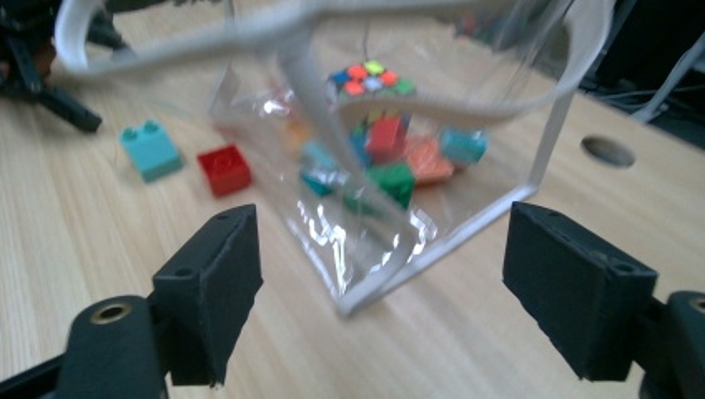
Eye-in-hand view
To centre the teal block located at column 150, row 148, which direction would be counterproductive to pan, left or right? right
In a top-bottom mirrored copy of this photo, which side shows the teal block located at column 150, row 148, left or right? left
